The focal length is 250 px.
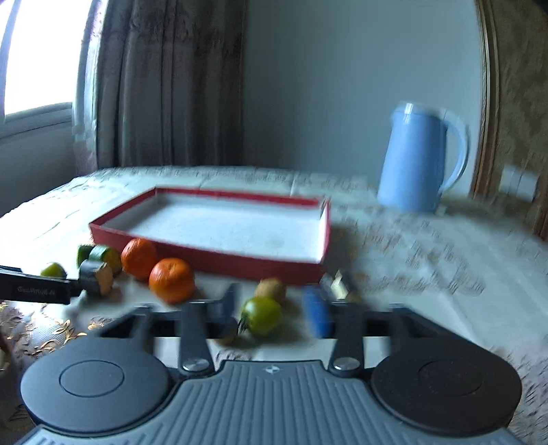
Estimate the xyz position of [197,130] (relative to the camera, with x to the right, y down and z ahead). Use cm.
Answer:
(-37.4, -48.8, 118.5)

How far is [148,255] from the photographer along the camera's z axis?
0.801 ft

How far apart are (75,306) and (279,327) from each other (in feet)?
0.67

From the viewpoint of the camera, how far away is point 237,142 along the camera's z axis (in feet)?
4.65

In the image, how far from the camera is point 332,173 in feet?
4.08

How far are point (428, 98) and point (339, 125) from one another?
45.9 cm

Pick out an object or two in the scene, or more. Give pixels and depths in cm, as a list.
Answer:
- small green tomato (262, 315): 18.7 cm
- blue kettle (418, 168): 46.2 cm

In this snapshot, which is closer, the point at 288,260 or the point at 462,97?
the point at 288,260

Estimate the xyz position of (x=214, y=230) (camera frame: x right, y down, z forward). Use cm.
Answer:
(-8.3, 0.4, 36.4)

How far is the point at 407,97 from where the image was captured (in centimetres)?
93.4

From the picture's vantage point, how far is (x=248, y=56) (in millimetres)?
1210

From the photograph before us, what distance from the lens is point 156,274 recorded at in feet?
0.72

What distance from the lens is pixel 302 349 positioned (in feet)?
0.61

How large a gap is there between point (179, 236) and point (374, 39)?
48.01 inches

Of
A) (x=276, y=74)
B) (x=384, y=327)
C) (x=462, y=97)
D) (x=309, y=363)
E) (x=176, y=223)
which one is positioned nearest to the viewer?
(x=309, y=363)

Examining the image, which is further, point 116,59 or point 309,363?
point 116,59

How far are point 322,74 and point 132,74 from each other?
2.842ft

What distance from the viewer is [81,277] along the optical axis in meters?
0.20
